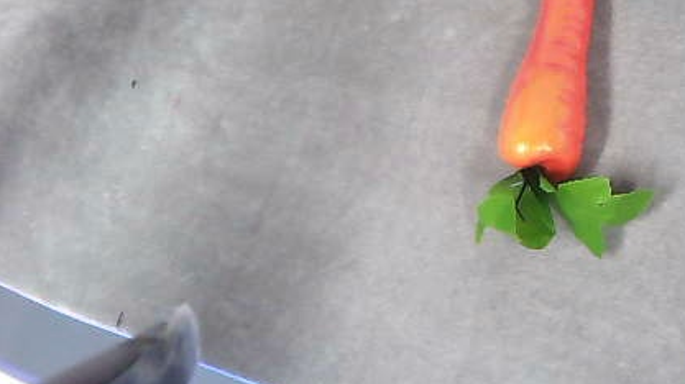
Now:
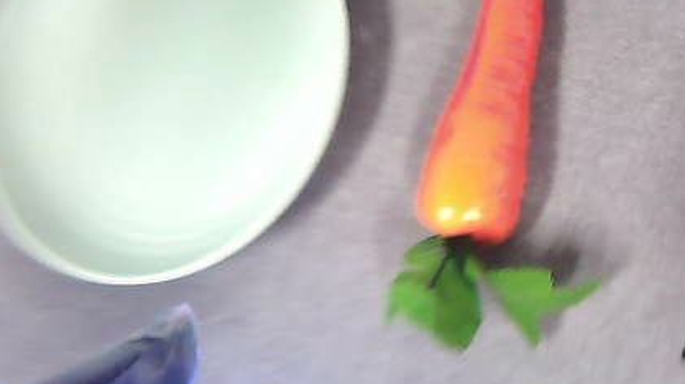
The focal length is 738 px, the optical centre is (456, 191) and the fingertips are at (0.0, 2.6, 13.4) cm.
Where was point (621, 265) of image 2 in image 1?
[670, 189]
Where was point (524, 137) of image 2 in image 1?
[583, 89]
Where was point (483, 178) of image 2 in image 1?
[551, 116]
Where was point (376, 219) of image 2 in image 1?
[463, 174]
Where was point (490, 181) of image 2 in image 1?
[557, 118]
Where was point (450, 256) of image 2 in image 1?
[526, 183]
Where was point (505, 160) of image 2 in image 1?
[568, 102]
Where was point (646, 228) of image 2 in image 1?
out of view
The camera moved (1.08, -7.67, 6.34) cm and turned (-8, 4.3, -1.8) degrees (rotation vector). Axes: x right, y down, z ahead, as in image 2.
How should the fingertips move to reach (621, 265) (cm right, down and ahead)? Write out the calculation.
In image 1: (670, 189)
Lens distortion: small
With the camera's turn undone = (670, 189) rotated by (8, -4.3, 1.8) degrees = (614, 92)
Parallax in y = 92 − 265 = -173 px
Pixels from centre = 92 − 191 = -99 px
Depth = (focal length × move down − pixels from centre × move ahead) ÷ parallax = (738 × (-7.67) − (-99) × 6.34) ÷ (-173) = (-5660.46 − (-627.66)) ÷ (-173) = -5032.8 ÷ (-173) = 29.1 cm
Right of the camera = (x − centre x) × depth ÷ focal length = (621 − 456) × 29.1 ÷ 738 = 6.5 cm
Down from the camera = (y − centre y) × depth ÷ focal length = (265 − 191) × 29.1 ÷ 738 = 2.9 cm
From the fingertips = (right, down, depth) − fingertips = (6.5, 2.9, 29.1) − (0.0, 2.6, 13.4) = (6.5, 0.3, 15.7) cm
Between the fingers? no
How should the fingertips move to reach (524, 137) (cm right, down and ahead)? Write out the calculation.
In image 1: (583, 89)
Lens distortion: small
With the camera's turn undone = (583, 89) rotated by (8, -4.3, 1.8) degrees = (534, -14)
Parallax in y = -14 − 137 = -151 px
Pixels from centre = -14 − 191 = -205 px
Depth = (focal length × move down − pixels from centre × move ahead) ÷ parallax = (738 × (-7.67) − (-205) × 6.34) ÷ (-151) = (-5660.46 − (-1299.7)) ÷ (-151) = -4360.76 ÷ (-151) = 28.9 cm
Right of the camera = (x − centre x) × depth ÷ focal length = (524 − 456) × 28.9 ÷ 738 = 2.7 cm
Down from the camera = (y − centre y) × depth ÷ focal length = (137 − 191) × 28.9 ÷ 738 = -2.1 cm
From the fingertips = (right, down, depth) − fingertips = (2.7, -2.1, 28.9) − (0.0, 2.6, 13.4) = (2.7, -4.7, 15.5) cm
Between the fingers? no
